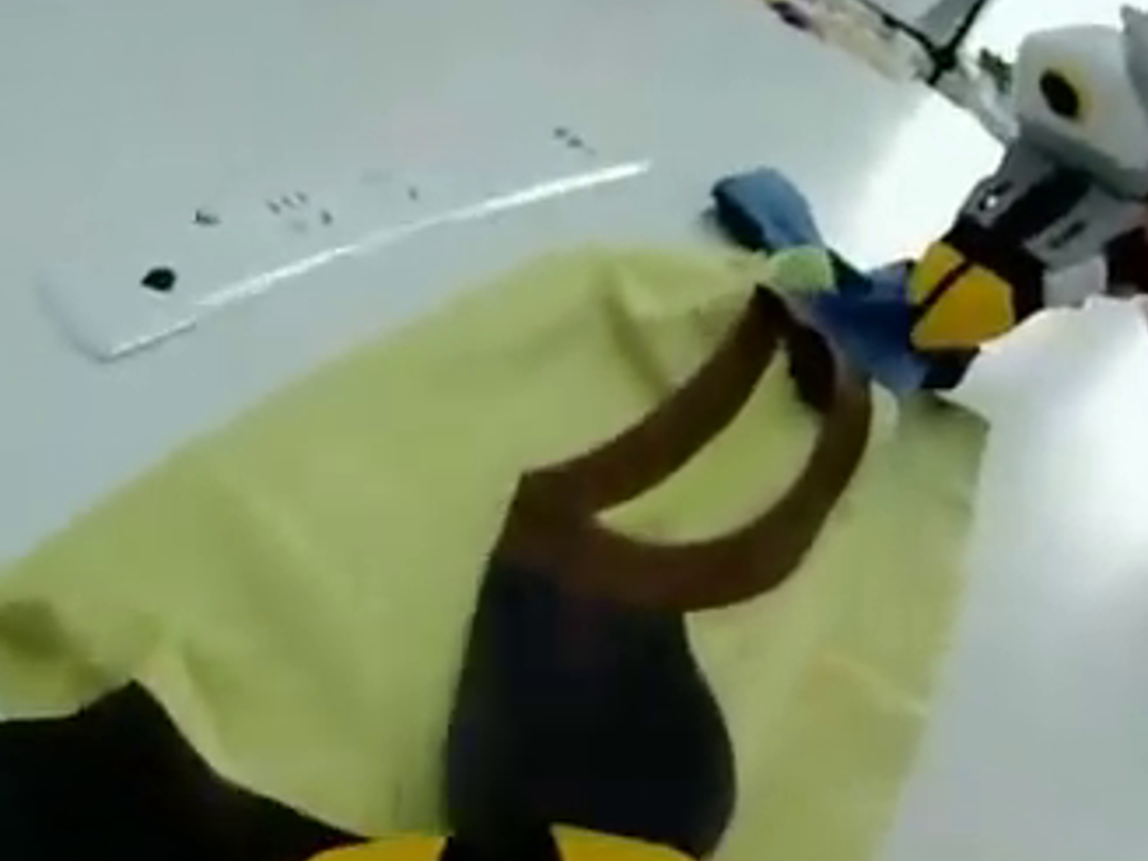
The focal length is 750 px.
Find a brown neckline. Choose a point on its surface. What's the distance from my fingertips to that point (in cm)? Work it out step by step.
Where the fingertips would meet: pixel (476, 787), depth ~ 12.4 cm
Brown neckline: pixel (558, 533), depth ~ 18.4 cm
Ahead = object depth - fingertip depth = 18.4 - 12.4 = 6.0 cm
Right of the fingertips ~ 1.9 cm
Down from the fingertips ~ -4.2 cm
Total distance = sqrt(ahead**2 + right**2 + down**2) = sqrt(6.0**2 + 1.9**2 + (-4.2)**2) = 7.6 cm
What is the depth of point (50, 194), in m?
0.202
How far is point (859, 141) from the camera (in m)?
0.594
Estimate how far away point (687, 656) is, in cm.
17.3
